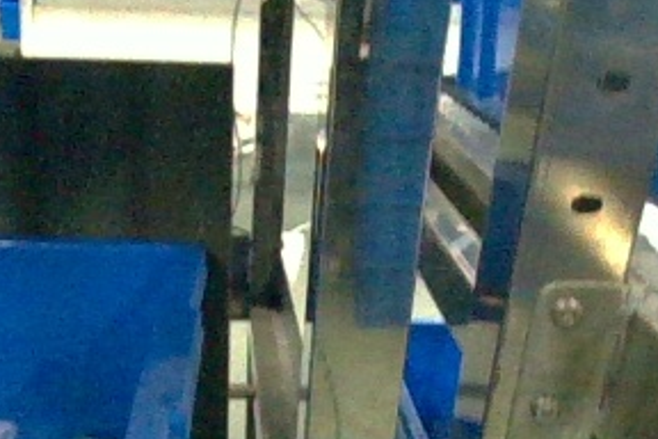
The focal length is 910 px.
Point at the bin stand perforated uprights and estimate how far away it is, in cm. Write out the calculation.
Position in the image: (602, 142)
Edges: (501, 143), (652, 178)
Span in pixels = √((652 - 501)² + (178 - 143)²) = 155 px
Real span ≈ 5.9 cm
Depth = focal length × real span / span in pixels = 910 × 5.9 / 155 = 34.6 cm
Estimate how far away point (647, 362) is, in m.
0.379
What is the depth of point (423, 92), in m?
0.316
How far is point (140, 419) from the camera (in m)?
0.382
